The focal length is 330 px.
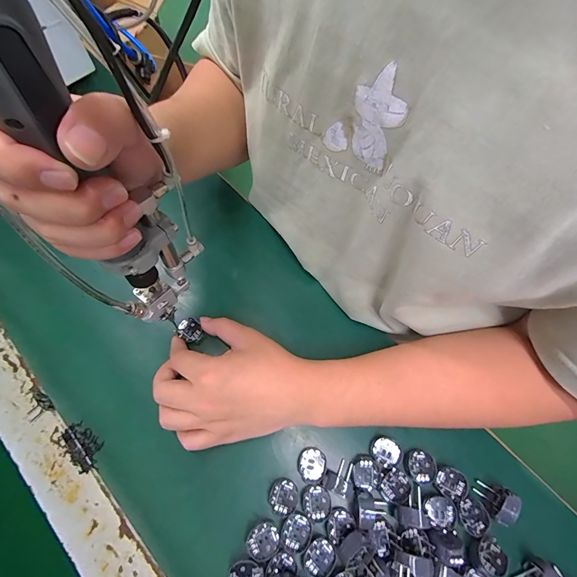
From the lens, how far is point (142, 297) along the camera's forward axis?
27.4 centimetres

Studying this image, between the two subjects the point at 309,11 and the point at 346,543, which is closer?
the point at 309,11

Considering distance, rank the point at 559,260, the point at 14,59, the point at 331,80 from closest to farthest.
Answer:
the point at 14,59, the point at 559,260, the point at 331,80

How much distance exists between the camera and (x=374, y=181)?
0.24 m

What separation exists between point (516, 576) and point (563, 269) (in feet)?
0.91

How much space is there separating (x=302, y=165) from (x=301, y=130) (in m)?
0.03

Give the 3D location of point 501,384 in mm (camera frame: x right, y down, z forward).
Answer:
(179, 81, 276)

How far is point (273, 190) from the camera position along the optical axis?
32.5 cm

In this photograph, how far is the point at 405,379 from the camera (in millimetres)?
281

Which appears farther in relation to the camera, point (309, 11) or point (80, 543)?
point (80, 543)

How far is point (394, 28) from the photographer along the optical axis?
16.9cm

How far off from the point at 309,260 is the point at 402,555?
0.889ft

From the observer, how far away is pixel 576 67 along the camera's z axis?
0.442 feet

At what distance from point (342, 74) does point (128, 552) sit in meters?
0.40

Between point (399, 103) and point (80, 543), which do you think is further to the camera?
point (80, 543)

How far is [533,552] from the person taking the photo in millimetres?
285

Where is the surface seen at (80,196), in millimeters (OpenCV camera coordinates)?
(-102, -45, 160)

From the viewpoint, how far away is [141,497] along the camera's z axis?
290mm

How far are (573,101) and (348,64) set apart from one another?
11.7 centimetres

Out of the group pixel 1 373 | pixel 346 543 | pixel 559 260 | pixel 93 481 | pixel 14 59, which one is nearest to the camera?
pixel 14 59

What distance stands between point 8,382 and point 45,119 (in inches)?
12.02

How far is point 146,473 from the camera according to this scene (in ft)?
0.98

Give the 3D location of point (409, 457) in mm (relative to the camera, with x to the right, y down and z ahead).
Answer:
(114, 159, 308)
